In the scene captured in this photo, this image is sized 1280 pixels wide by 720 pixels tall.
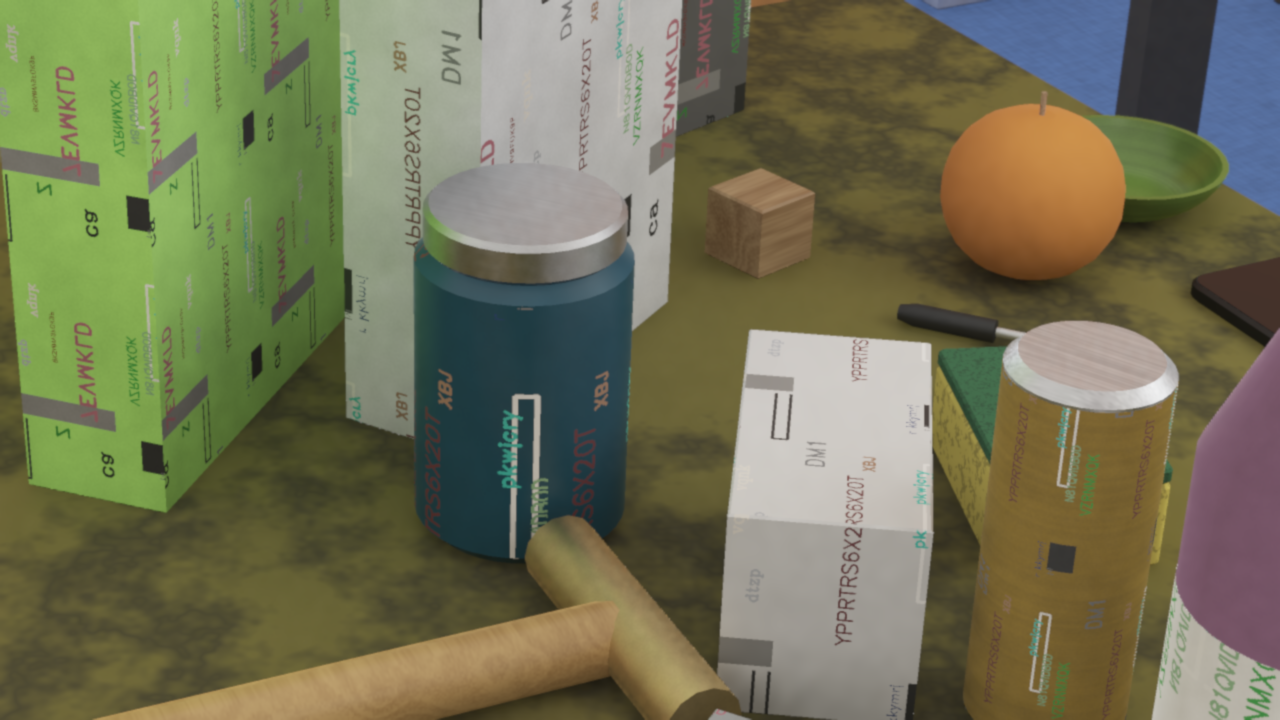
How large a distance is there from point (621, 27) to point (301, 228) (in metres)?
0.147

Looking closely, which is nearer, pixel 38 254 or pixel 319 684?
pixel 319 684

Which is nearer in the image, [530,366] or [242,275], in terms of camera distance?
[530,366]

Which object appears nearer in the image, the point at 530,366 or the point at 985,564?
the point at 985,564

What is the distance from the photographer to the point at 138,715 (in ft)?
2.620

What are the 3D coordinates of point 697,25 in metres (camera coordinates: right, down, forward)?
(0.027, -0.158, 1.242)

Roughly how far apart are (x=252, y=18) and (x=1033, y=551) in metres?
0.346

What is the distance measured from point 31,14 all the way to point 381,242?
0.530 ft

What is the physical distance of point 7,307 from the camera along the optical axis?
3.550ft

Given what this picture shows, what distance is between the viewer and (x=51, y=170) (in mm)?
894

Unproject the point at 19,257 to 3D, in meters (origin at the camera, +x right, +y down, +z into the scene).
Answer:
(-0.216, -0.036, 0.915)

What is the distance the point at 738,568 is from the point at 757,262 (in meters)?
0.318

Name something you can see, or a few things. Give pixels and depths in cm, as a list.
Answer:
- can (1068, 523): 79.4 cm
- jar (521, 356): 88.1 cm

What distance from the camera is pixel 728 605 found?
2.738ft

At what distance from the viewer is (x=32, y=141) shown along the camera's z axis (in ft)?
2.923

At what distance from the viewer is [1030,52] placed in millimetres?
3920

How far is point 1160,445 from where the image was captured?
31.18 inches

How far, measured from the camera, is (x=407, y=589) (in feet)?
2.986
